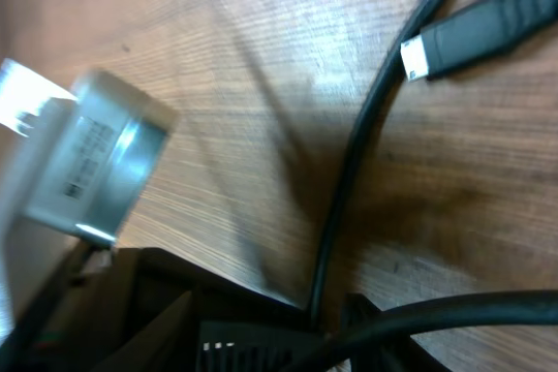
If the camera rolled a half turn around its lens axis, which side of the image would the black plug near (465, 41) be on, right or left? Left.
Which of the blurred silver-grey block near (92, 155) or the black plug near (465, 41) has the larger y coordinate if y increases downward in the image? The blurred silver-grey block.
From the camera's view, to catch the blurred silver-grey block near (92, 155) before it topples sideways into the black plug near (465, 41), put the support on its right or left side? Right.
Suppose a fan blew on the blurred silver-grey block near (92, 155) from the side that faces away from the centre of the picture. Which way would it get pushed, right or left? Right.
